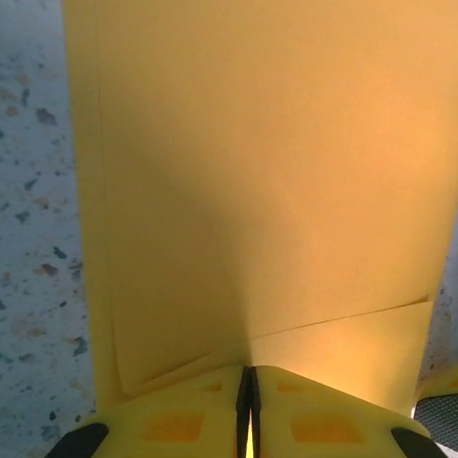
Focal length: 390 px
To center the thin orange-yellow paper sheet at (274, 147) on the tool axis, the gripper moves 0.5 centimetres right and 5.4 centimetres up.
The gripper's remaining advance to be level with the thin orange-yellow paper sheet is 1.1 centimetres.
